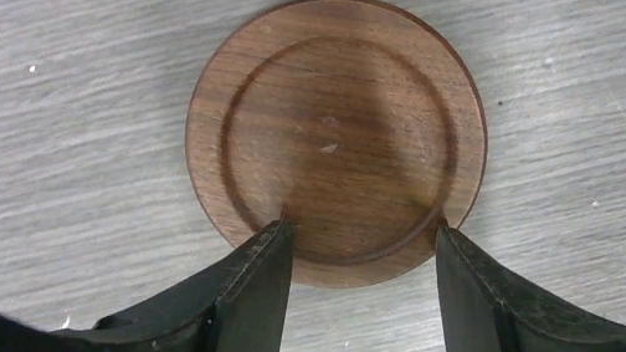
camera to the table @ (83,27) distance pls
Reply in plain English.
The photo places the table at a depth of 13.9cm.
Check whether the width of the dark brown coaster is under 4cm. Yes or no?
No.
